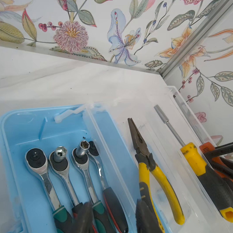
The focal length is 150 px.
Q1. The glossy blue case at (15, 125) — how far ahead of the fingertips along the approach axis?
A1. 10.7 cm

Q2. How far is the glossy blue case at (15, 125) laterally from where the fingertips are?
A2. left: 12.3 cm

